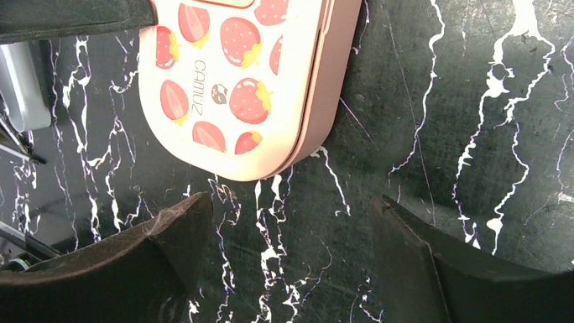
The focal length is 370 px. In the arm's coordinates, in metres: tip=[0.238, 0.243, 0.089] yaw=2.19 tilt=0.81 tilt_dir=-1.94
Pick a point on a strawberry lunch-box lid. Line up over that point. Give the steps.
Strawberry lunch-box lid: at (228, 60)
Spot straight below the gripper: (355, 163)
Gap right in the image ~ -0.044 m
Gap up in the image ~ 0.057 m
Image right, in the arm's axes = (cos(yaw), sin(yaw)) = (cos(2.19), sin(2.19)) = (-0.580, 0.814)
Image up, in the arm's axes = (-sin(yaw), cos(yaw)) = (-0.814, -0.580)
Move = gap right * image right + gap up * image up = -0.044 * (-0.580, 0.814) + 0.057 * (-0.814, -0.580) = (-0.021, -0.069) m
Target = tip + move = (0.238, 0.243) + (-0.021, -0.069) = (0.217, 0.174) m
Length of the move = sqrt((-0.021)**2 + (-0.069)**2) = 0.072 m
Lined up already (within 0.02 m)? 0.072 >= 0.02, so no
